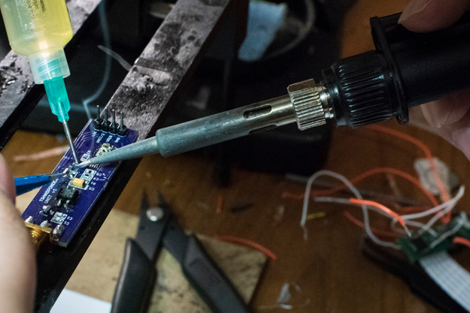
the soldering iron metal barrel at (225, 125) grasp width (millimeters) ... 8
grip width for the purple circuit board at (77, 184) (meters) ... 0.014
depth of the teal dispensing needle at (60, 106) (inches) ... 7.2
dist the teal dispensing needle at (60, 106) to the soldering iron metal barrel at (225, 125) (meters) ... 0.050
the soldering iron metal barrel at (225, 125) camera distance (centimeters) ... 17.4
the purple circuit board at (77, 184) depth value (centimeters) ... 17.1
